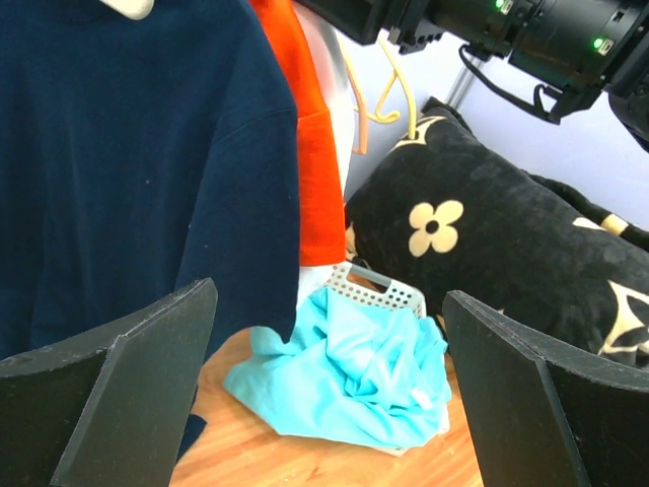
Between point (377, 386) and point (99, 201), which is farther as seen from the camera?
point (377, 386)

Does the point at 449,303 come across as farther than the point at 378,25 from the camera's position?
No

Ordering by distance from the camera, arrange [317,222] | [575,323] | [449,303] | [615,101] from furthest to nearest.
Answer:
[575,323], [317,222], [615,101], [449,303]

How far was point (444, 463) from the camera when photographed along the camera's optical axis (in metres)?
0.56

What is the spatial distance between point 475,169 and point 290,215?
20.33 inches

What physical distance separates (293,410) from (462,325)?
1.267ft

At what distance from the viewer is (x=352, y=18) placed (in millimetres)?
251

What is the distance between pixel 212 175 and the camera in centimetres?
26.0

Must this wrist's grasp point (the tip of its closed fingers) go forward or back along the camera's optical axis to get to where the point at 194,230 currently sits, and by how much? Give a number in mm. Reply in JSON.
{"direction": "forward", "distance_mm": 130}

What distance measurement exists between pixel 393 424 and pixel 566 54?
40.7cm

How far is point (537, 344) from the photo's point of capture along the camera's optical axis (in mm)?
91

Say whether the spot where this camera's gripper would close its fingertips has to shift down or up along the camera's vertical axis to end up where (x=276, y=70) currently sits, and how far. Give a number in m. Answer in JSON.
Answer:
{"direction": "up", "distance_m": 0.126}

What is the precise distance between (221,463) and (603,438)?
49.0 centimetres

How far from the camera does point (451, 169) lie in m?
0.72

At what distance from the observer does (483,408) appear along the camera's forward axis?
0.11 m

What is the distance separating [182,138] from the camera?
0.27 m

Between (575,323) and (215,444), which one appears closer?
(215,444)

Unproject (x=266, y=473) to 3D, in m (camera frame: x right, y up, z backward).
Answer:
(-0.078, -0.272, -0.472)

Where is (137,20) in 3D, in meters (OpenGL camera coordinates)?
(-0.123, 0.144, -0.249)

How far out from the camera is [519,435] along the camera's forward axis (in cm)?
8.9

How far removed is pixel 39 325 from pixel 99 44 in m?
0.34

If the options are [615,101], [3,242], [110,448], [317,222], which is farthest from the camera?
[3,242]

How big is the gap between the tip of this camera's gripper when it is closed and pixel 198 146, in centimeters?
17.4

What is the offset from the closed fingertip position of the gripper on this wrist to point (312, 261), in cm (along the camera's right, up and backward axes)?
(-1.5, 0.6, -19.6)

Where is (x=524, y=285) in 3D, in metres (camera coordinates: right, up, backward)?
(0.290, -0.057, -0.589)

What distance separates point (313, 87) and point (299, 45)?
0.03m

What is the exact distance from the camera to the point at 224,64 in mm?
238
